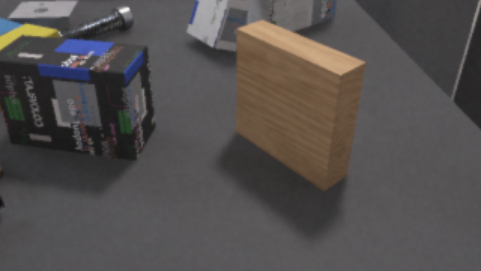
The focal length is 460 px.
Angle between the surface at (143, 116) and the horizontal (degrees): 90 deg
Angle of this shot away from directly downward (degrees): 54 deg
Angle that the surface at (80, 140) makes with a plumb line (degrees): 0 deg
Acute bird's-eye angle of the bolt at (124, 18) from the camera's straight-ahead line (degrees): 40 deg
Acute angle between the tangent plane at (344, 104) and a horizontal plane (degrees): 90 deg
